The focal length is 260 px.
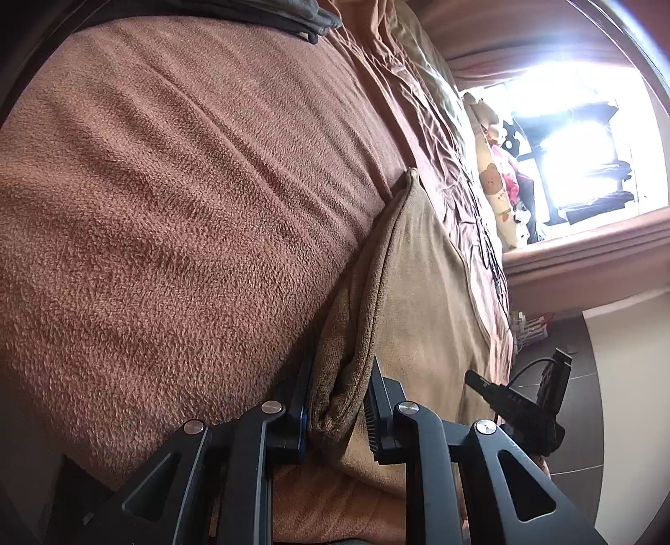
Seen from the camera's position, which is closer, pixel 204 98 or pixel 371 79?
pixel 204 98

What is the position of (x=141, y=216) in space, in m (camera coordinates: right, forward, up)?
(-0.067, 0.068, 0.026)

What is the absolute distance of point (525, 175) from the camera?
1385 mm

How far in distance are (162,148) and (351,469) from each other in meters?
0.168

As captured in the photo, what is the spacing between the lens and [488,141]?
130.7 cm

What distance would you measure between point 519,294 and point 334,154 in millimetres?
2012

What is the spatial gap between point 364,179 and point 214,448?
0.688 ft

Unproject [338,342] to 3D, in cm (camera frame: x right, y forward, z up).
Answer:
(0.1, 10.9, -2.2)

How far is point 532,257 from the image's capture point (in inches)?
55.96

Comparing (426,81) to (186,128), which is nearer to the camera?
(186,128)

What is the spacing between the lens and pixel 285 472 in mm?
92

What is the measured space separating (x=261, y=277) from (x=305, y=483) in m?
0.098

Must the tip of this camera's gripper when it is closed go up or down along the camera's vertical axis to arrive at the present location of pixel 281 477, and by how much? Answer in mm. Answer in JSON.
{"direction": "down", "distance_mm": 46}

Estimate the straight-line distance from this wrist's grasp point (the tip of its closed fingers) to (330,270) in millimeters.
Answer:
49

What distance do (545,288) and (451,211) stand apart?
163.6cm

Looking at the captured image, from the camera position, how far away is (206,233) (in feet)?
0.295

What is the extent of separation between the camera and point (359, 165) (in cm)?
20.2

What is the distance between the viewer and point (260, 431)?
2.59 inches

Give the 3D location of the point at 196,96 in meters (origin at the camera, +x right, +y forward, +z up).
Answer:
(-0.071, 0.088, 0.099)

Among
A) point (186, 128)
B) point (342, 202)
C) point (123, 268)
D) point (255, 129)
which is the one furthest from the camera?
point (342, 202)

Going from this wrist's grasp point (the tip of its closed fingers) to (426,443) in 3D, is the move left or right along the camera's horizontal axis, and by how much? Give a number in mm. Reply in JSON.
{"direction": "right", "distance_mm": 25}

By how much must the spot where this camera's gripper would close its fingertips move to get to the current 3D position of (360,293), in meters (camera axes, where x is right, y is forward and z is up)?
(0.012, 0.002, 0.034)

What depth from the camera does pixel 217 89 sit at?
99 mm

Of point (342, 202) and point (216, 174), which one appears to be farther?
point (342, 202)

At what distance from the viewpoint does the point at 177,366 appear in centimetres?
7.2

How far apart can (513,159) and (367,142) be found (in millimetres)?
1933

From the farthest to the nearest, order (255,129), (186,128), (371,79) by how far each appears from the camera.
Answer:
(371,79), (255,129), (186,128)
